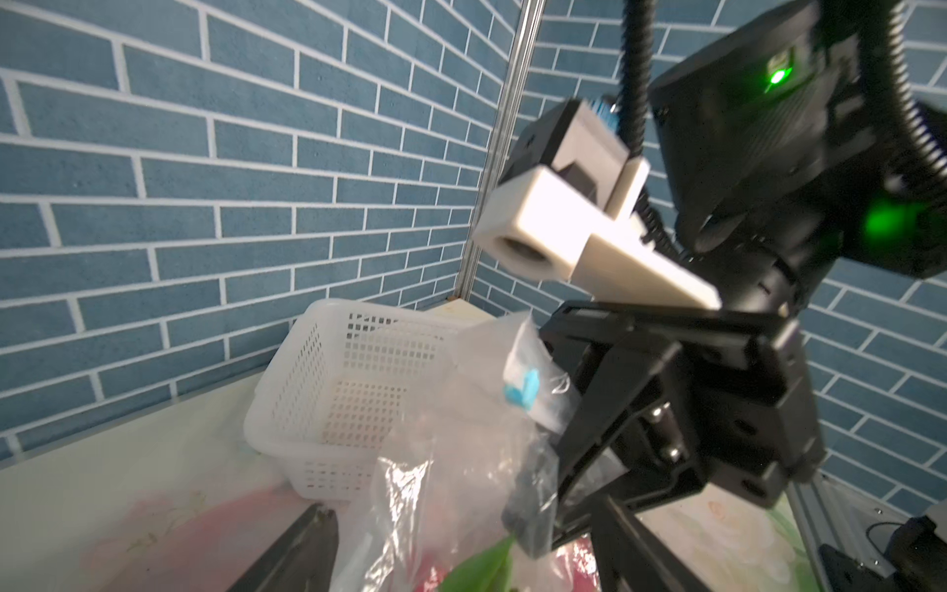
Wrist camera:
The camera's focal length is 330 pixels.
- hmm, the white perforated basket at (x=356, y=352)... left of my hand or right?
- left
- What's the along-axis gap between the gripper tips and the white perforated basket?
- 350 millimeters
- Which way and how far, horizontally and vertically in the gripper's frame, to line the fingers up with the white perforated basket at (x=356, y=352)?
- 156 millimeters to the left and 175 millimeters down
